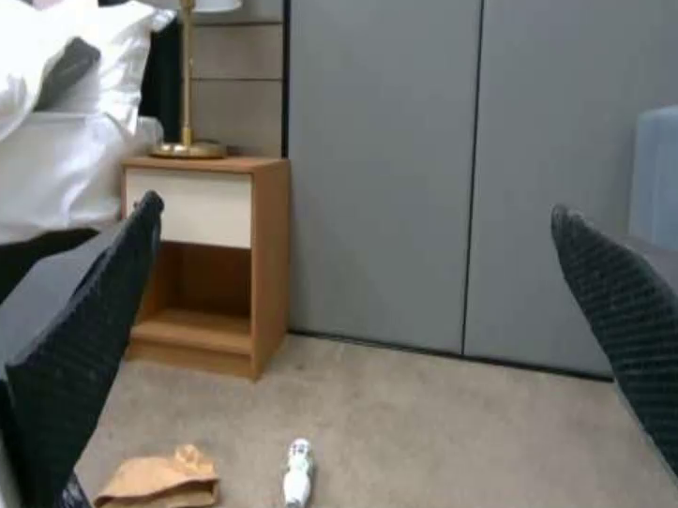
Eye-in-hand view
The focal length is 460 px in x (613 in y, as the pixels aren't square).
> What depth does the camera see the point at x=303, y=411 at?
About 1.08 metres
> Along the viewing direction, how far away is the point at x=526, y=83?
About 1.22 metres
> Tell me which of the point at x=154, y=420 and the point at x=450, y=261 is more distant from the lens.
The point at x=450, y=261
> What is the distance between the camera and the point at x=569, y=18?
About 1.18 metres
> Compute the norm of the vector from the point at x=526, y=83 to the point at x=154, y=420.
About 1.12 metres
